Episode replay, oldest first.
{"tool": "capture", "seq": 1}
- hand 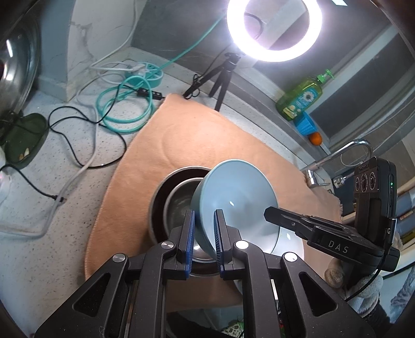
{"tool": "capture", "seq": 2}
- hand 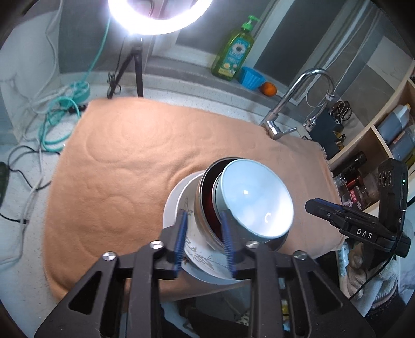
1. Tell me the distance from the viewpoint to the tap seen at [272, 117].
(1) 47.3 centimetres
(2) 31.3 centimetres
(1) 47.3 centimetres
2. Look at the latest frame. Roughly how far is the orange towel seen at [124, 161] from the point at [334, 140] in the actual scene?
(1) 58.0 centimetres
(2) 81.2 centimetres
(2) 81.2 centimetres
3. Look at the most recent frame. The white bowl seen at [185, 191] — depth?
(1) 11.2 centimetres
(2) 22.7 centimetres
(2) 22.7 centimetres
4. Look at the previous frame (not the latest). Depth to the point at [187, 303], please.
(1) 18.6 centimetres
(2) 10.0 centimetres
(1) 18.6 centimetres
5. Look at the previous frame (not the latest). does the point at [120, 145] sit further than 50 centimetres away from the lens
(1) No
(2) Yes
(1) No
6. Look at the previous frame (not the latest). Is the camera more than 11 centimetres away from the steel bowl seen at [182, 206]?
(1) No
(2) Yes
(2) Yes
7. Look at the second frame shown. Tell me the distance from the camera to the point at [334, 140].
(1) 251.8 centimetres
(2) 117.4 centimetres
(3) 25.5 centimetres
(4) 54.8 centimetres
(4) 54.8 centimetres
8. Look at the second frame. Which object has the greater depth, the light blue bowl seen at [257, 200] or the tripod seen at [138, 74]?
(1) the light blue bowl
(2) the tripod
(2) the tripod
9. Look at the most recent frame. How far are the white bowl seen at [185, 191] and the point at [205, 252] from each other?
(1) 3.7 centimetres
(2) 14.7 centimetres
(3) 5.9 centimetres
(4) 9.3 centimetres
(4) 9.3 centimetres
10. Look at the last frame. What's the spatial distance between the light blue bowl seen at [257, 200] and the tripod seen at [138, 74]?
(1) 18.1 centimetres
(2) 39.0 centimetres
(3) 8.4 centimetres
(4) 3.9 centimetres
(2) 39.0 centimetres
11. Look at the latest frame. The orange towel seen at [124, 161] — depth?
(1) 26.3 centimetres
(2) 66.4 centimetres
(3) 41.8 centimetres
(1) 26.3 centimetres
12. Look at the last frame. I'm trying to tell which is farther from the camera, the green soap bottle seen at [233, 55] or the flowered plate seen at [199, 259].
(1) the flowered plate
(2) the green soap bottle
(2) the green soap bottle
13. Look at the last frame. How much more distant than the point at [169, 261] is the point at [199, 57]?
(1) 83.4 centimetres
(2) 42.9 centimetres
(2) 42.9 centimetres
